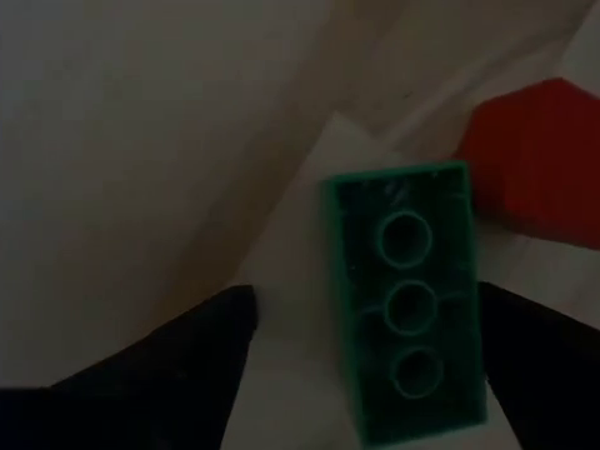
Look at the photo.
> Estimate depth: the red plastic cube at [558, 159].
Around 3 inches
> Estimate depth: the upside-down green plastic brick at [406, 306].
Around 3 inches
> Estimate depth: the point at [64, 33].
Around 4 inches
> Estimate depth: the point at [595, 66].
Around 4 inches
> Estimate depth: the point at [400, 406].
Around 3 inches
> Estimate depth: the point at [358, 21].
Around 4 inches
